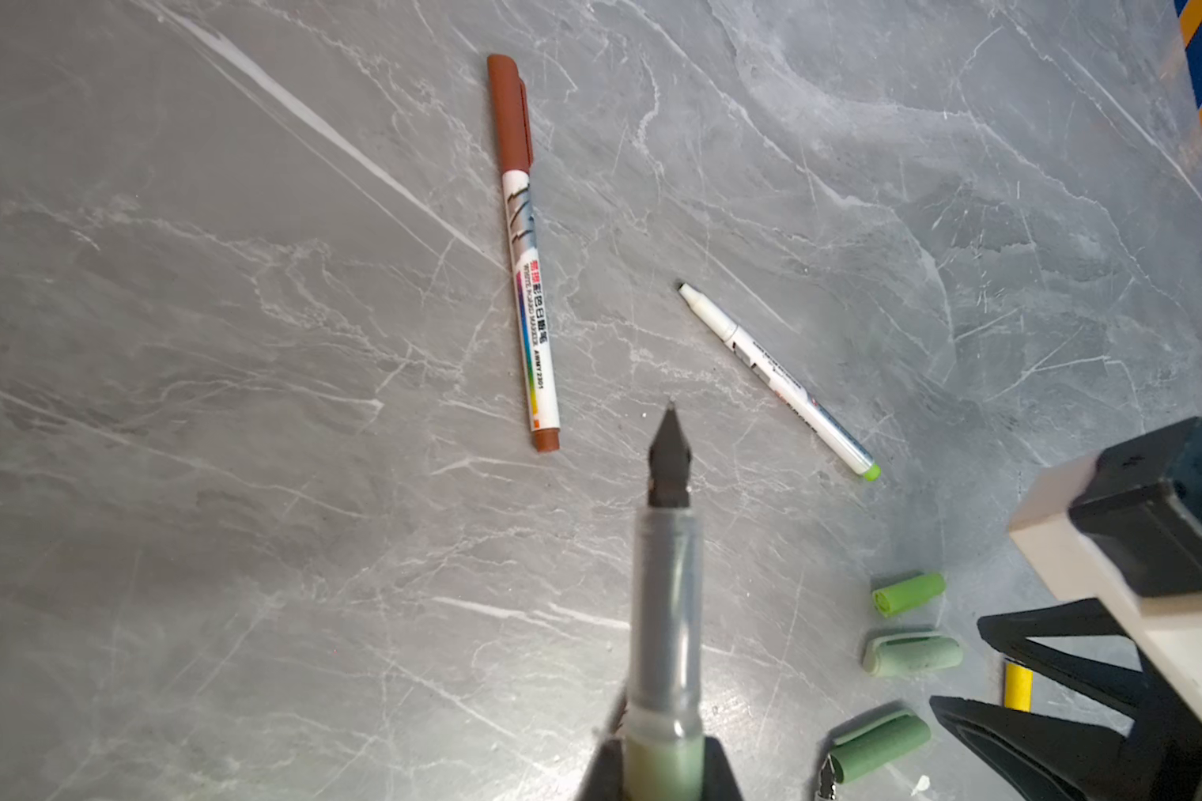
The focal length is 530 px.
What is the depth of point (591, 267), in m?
0.220
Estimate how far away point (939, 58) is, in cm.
32.1
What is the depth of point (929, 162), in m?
0.311
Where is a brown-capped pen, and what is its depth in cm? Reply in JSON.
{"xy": [524, 246], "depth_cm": 20.0}
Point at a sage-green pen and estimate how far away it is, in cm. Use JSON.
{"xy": [665, 624], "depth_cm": 7.4}
